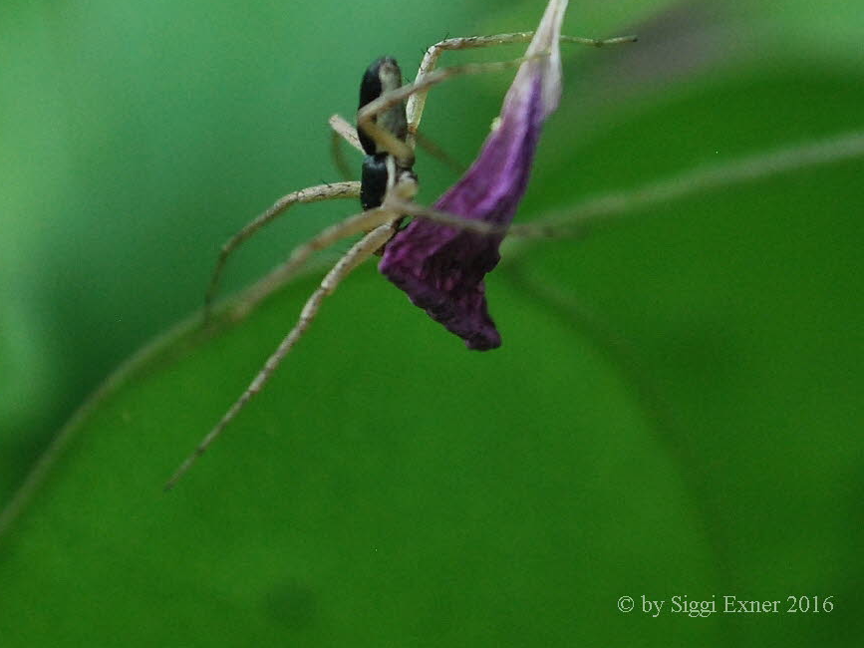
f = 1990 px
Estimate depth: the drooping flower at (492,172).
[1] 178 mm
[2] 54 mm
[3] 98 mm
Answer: [2] 54 mm
